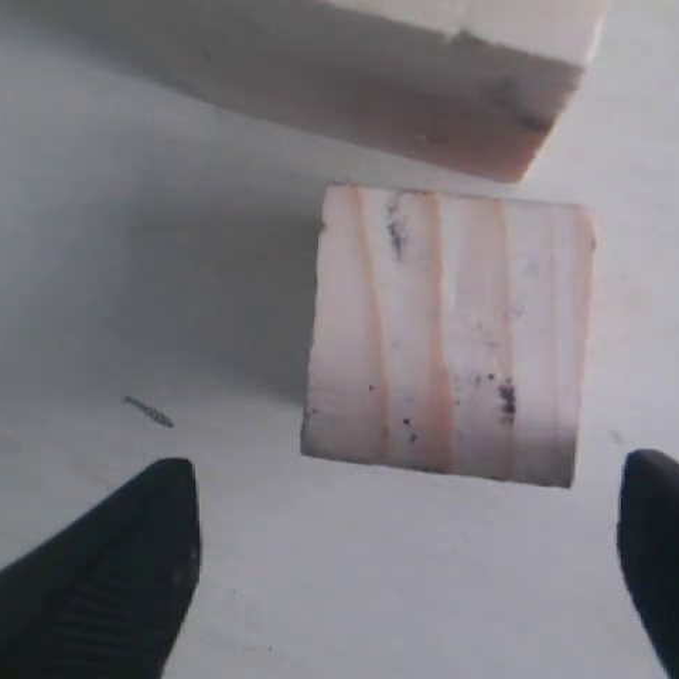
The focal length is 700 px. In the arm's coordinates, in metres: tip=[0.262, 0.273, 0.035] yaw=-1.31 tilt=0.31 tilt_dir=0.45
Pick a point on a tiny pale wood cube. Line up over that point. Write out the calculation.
Tiny pale wood cube: pixel (449, 357)
Spot straight below the gripper: (416, 436)
Error right in the image ≈ 0.006 m
Error up in the image ≈ 0.025 m
Image right, in the arm's axes = (cos(yaw), sin(yaw)) = (cos(-1.31), sin(-1.31)) = (0.258, -0.966)
Image up, in the arm's axes = (-sin(yaw), cos(yaw)) = (0.966, 0.258)
Move = error right · image right + error up · image up = 0.006 · (0.258, -0.966) + 0.025 · (0.966, 0.258) = (0.026, 0.001) m
New position = tip + move = (0.262, 0.273) + (0.026, 0.001) = (0.288, 0.274) m
Length of the move = √(0.026² + 0.001²) = 0.026 m
Lined up already (within 0.02 m)? 0.026 ≥ 0.02, so no
